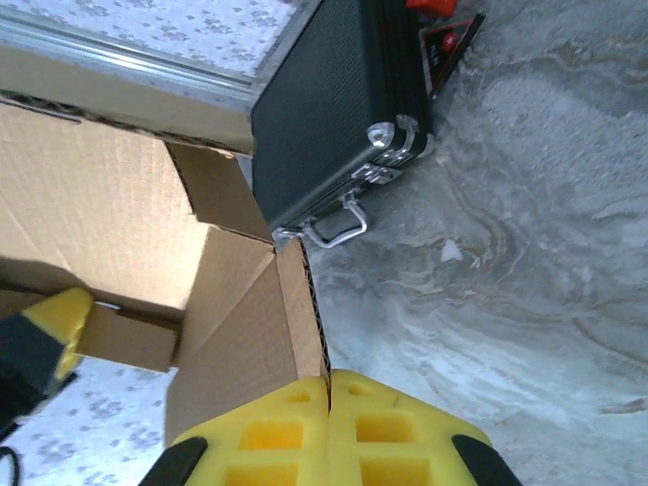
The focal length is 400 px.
Where is the box at pixel column 147, row 222 left-right relative to the gripper fingers, and how far? 9.3 cm left
Robot, how far forward along the approach axis is the box at pixel column 147, row 222 from your fingertips? 12.2 cm
